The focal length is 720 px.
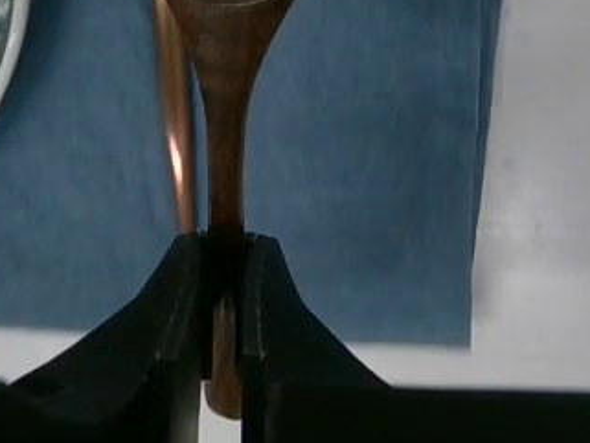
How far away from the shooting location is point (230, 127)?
4.84 inches

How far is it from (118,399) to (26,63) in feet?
0.574

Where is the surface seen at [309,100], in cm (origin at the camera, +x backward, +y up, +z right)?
(-21.7, 3.7, 0.4)

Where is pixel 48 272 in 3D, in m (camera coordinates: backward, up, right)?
(-0.250, -0.018, -0.086)

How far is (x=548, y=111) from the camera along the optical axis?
21.7 centimetres

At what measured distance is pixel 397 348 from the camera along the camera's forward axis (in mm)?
262

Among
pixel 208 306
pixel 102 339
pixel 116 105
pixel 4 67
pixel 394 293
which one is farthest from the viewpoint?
pixel 394 293

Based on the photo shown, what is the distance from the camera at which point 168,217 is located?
9.39 inches

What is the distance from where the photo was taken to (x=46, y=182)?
9.25 inches

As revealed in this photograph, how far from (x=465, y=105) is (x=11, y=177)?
0.483 feet

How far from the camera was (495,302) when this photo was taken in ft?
0.819

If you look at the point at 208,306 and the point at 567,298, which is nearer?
the point at 208,306

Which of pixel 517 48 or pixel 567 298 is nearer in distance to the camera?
pixel 517 48

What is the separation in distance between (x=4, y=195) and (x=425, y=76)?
14.3cm

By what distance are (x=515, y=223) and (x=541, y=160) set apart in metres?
0.022

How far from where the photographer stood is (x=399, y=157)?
0.731 ft

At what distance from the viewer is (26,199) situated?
0.238 m

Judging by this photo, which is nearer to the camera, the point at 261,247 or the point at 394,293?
the point at 261,247

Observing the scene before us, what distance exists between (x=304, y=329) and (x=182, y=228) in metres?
0.148

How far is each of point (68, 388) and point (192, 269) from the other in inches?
1.94

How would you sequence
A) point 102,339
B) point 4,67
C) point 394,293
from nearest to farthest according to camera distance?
1. point 102,339
2. point 4,67
3. point 394,293

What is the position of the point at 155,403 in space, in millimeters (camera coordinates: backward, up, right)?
(-71, -18, -14)

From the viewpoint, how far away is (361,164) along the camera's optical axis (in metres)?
0.225
